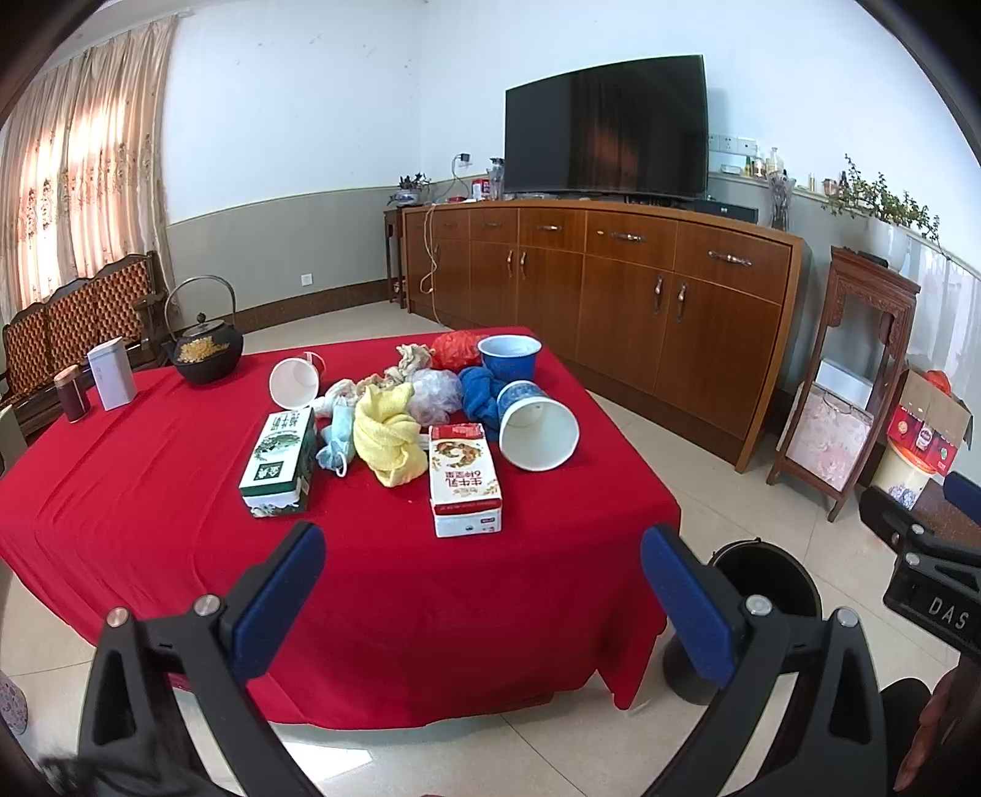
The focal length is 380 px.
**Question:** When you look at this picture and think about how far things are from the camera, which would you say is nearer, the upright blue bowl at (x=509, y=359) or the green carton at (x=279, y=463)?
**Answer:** green carton

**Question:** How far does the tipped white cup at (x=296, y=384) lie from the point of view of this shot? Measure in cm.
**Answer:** 46.4

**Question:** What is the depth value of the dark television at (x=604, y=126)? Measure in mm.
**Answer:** 1236

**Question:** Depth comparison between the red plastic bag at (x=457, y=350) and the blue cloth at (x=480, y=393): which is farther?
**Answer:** red plastic bag

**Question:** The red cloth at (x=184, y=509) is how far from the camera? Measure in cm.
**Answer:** 29.5

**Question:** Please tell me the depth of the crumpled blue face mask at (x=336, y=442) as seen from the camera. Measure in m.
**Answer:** 0.353

